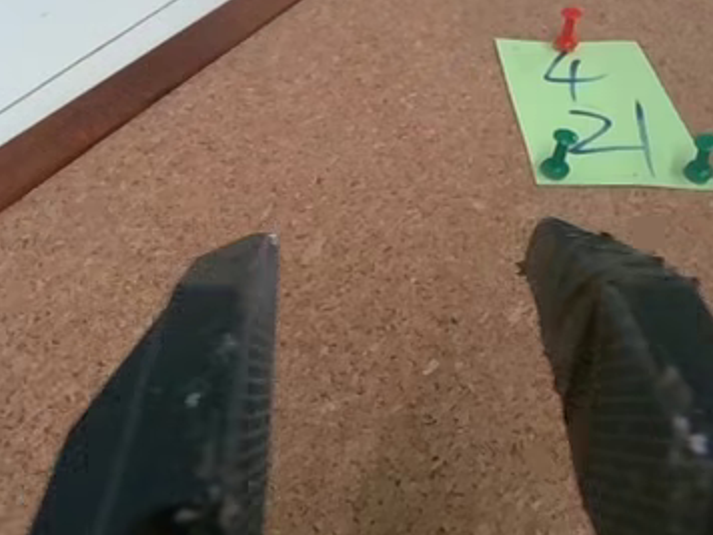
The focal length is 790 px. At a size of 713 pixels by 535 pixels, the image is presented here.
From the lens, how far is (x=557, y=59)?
25.5cm

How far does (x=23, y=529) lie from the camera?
0.137 meters

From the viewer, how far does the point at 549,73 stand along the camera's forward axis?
0.249m

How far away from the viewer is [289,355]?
0.166 m

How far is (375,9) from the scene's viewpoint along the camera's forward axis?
0.881 ft

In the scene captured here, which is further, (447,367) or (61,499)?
(447,367)

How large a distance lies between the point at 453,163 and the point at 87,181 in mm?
96

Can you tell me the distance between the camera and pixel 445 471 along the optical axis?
15.1 centimetres

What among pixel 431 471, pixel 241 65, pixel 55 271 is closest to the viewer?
pixel 431 471

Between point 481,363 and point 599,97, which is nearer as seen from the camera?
point 481,363

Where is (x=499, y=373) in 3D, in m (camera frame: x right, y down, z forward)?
(0.030, 0.022, 0.168)

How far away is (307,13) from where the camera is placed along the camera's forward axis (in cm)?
26.4

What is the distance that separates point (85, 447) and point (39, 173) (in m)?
0.142

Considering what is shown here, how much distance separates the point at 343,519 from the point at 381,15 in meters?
0.181

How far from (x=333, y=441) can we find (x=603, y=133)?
0.425 ft

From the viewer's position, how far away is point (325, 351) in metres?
0.168

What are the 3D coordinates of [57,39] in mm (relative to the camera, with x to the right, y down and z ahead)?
(-103, -78, 262)

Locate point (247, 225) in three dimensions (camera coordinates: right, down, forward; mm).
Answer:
(-26, -10, 191)

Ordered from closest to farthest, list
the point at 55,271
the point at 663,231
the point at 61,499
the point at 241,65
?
the point at 61,499, the point at 55,271, the point at 663,231, the point at 241,65

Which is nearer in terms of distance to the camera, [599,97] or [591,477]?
[591,477]

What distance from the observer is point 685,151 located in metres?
0.226

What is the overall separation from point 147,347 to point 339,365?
8.9 centimetres

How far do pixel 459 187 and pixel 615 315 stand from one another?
0.129 meters
